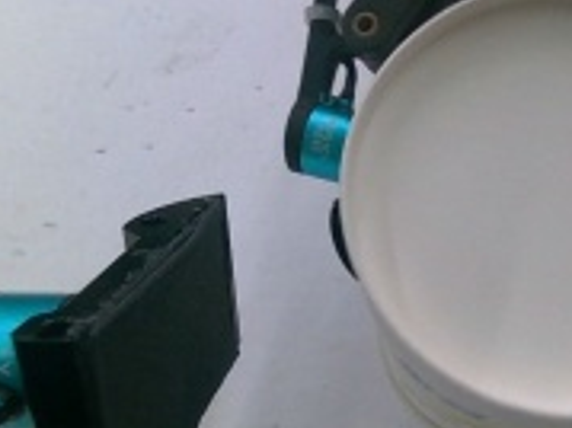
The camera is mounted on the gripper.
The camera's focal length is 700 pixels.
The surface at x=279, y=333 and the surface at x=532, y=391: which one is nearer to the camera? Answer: The surface at x=532, y=391
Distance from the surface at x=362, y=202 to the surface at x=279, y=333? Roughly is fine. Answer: 17 cm
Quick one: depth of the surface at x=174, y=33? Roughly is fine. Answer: 37 cm
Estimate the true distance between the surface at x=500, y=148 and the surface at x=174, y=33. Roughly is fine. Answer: 32 cm
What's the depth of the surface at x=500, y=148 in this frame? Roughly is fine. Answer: 7 cm
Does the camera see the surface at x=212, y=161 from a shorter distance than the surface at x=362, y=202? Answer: No
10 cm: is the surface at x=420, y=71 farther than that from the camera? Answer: No
